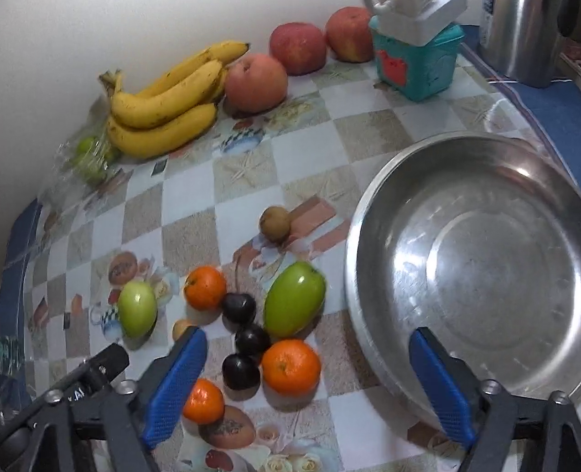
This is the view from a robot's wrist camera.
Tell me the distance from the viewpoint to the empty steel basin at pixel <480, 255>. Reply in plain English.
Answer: Somewhere near 18 centimeters.
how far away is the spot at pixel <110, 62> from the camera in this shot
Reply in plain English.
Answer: Its depth is about 32 centimeters.
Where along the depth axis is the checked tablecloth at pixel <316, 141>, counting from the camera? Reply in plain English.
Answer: 27 centimeters.
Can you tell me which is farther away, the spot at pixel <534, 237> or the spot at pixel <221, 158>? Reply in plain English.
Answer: I'd go with the spot at pixel <221, 158>.
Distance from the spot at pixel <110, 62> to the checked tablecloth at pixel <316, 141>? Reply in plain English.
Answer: Just about 37 centimeters.
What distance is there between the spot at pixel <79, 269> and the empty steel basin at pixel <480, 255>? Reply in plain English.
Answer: Estimated: 46 centimeters.
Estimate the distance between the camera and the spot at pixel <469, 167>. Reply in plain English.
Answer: Its depth is about 20 centimeters.
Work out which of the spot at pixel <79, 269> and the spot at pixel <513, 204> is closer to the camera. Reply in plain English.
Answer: The closer one is the spot at pixel <513, 204>.
